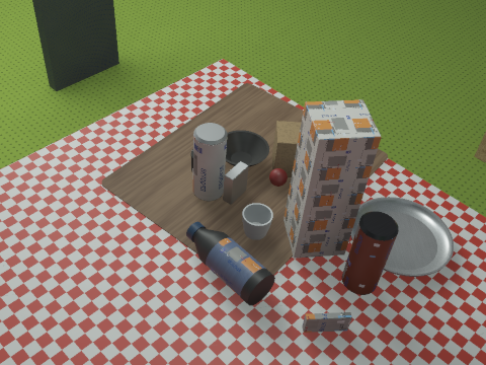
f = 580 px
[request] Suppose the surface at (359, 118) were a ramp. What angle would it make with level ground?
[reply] Roughly 0°
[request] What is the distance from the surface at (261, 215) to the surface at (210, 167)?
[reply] Roughly 115 millimetres
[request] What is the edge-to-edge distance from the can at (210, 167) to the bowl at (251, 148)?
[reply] Roughly 26 millimetres
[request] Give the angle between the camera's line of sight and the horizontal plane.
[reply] Roughly 44°
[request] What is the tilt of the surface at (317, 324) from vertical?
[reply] Roughly 0°
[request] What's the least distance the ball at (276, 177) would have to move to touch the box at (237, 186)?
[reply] Roughly 43 millimetres
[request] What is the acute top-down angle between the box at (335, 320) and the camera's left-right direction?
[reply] Roughly 6°
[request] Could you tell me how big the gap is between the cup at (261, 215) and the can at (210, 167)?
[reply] Roughly 67 millimetres
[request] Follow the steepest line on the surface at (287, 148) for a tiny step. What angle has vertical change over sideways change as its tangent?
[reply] Roughly 88°
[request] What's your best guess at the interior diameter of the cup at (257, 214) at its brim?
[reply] Roughly 44 millimetres
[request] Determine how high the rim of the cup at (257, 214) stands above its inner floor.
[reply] Roughly 37 millimetres
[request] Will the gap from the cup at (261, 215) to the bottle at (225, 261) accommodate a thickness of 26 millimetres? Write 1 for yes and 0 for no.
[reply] 1
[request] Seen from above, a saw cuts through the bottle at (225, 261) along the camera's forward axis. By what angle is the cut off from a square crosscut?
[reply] Roughly 46°
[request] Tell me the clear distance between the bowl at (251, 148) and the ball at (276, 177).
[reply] Roughly 24 millimetres
